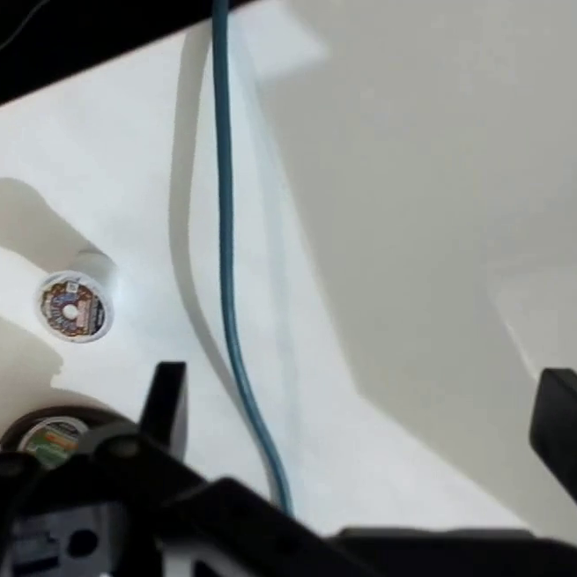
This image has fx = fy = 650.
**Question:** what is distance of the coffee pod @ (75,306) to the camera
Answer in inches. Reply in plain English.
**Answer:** The coffee pod @ (75,306) appears at a camera distance of 15.0 in.

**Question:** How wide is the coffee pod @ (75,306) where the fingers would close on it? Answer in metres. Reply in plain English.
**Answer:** The width across the coffee pod @ (75,306) works out to 0.045 m.

